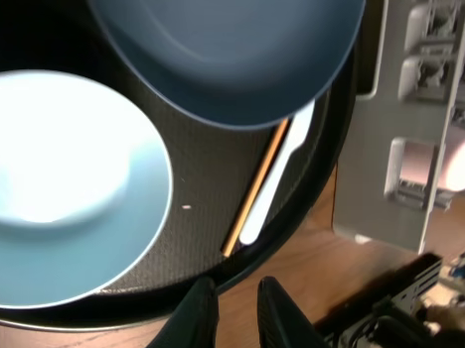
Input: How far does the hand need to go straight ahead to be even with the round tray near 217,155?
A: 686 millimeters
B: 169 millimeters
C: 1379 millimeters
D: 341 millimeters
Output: B
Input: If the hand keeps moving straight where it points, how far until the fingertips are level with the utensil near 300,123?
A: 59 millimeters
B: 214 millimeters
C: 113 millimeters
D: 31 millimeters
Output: B
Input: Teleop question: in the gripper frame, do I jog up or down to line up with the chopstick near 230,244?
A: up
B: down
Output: B
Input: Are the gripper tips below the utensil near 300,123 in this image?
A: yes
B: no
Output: A
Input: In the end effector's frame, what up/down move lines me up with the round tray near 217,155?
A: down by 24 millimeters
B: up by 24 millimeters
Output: A
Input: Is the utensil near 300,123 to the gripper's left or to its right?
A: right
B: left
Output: A
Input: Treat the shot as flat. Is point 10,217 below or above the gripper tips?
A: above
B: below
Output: A
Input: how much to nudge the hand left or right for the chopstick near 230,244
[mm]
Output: Left by 7 millimeters.
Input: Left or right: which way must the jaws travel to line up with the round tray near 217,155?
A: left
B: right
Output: A
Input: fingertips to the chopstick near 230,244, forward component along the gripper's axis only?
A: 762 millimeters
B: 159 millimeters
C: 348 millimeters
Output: B
